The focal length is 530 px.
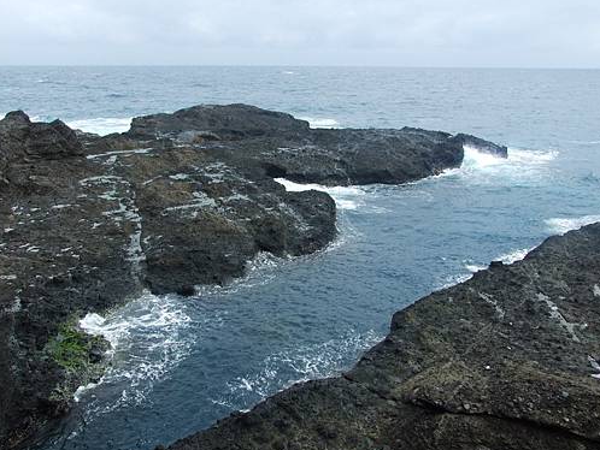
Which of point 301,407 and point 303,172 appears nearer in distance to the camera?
point 301,407

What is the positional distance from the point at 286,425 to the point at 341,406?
1.99 metres

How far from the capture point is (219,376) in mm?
20688

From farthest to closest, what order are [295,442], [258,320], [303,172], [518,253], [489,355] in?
[303,172]
[518,253]
[258,320]
[489,355]
[295,442]

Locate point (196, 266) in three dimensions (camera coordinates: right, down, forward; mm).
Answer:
(-5702, 2298, 29082)

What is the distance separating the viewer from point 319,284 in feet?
94.8

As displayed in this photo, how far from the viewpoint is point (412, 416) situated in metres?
16.2

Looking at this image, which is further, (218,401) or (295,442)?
(218,401)

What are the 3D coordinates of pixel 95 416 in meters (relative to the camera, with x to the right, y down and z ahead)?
(-7.12, 6.69, 18.25)

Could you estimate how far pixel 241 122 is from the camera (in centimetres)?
6014

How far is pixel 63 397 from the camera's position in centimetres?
1873

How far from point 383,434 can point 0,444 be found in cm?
1215

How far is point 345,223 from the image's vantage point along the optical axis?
3910 centimetres

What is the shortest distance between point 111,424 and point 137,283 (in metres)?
10.1

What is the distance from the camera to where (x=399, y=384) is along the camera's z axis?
17859 mm

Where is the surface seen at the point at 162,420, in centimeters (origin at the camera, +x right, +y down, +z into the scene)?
(-479, 679, 1820)

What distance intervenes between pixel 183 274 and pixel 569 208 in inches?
1342

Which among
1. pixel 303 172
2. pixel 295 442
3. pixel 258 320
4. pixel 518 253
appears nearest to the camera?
pixel 295 442

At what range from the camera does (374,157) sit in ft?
171

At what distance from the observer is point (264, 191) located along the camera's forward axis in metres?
38.2

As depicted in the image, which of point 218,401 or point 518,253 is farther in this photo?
point 518,253

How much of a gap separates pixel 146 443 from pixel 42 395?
14.2ft

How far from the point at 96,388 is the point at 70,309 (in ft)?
16.9
